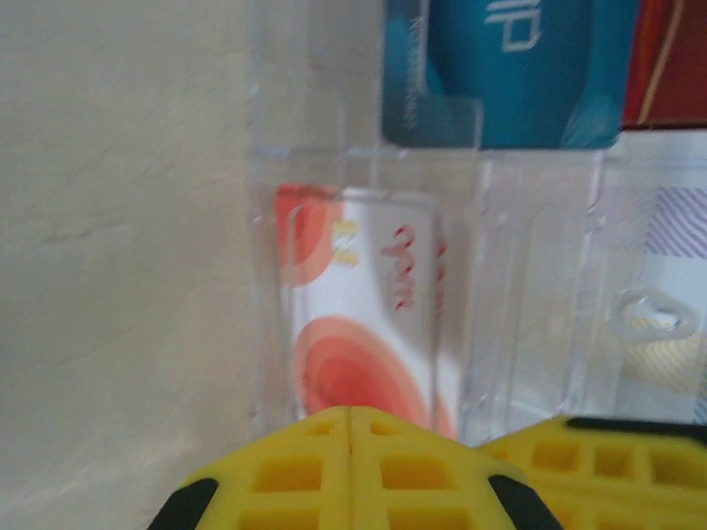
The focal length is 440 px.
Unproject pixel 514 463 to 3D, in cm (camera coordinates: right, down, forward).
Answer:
(4.1, 4.8, 10.6)

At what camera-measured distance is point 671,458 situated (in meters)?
0.095

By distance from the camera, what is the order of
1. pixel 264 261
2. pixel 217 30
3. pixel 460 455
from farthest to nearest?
1. pixel 264 261
2. pixel 217 30
3. pixel 460 455

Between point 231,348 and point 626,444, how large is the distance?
0.343ft

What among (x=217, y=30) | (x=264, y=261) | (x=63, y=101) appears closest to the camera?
(x=63, y=101)

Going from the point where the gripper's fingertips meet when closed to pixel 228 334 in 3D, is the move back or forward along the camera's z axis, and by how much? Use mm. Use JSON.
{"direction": "forward", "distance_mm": 34}

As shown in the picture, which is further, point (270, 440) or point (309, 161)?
point (309, 161)

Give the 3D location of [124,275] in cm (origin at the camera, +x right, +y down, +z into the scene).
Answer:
(-5.3, 0.2, 10.3)

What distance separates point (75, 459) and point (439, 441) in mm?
86

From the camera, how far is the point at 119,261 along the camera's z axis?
102 millimetres

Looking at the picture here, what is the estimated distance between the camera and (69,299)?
95mm

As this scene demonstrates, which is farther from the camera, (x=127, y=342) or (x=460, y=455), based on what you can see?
(x=127, y=342)

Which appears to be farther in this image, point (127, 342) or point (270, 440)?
point (127, 342)

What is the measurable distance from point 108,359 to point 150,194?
0.041 m

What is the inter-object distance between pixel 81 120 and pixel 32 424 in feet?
0.219

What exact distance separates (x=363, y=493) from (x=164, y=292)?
0.075m

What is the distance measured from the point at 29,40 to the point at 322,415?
9.2 centimetres

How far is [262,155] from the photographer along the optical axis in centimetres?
12.5

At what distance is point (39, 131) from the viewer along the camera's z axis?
87mm

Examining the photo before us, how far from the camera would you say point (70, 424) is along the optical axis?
0.327ft

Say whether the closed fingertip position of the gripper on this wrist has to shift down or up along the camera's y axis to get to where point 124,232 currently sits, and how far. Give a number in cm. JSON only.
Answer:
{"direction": "up", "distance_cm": 4.3}

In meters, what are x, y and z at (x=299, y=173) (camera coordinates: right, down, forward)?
(-0.015, -0.029, 0.136)

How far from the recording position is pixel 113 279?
0.332 feet

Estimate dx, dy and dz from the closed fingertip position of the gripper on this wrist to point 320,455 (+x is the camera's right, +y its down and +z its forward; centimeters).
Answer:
(-0.5, -0.5, -2.3)

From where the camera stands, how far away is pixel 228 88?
0.114 meters

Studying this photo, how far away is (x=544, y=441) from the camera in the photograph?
0.109m

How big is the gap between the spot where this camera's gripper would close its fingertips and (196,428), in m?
0.055
